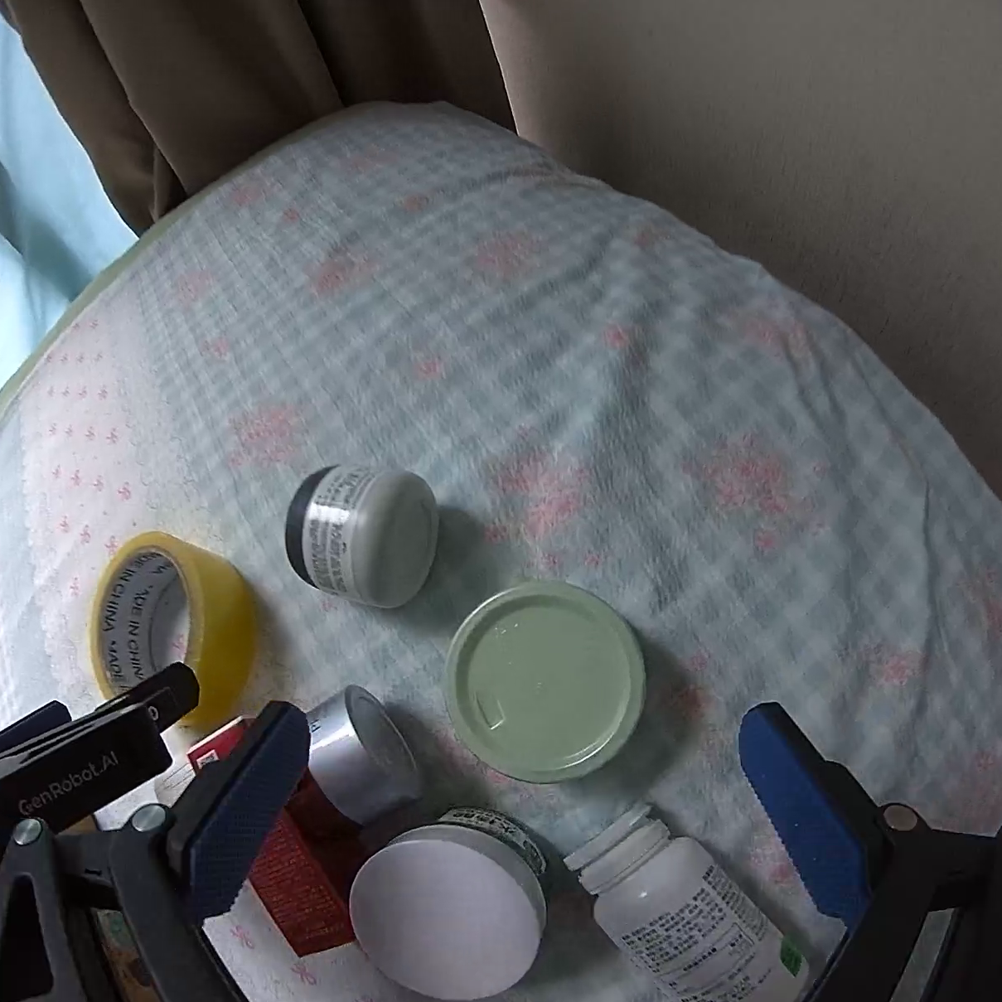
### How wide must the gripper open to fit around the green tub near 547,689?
I'd put it at 6.9 centimeters.

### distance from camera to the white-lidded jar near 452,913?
14.1 centimeters, roughly.

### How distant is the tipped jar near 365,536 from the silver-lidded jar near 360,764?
~8.2 centimeters

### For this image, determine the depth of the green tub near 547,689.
About 17.0 centimeters from the camera.

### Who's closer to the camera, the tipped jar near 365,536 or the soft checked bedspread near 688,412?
The tipped jar.

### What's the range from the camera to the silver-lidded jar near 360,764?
The camera is 16.3 centimeters from the silver-lidded jar near 360,764.

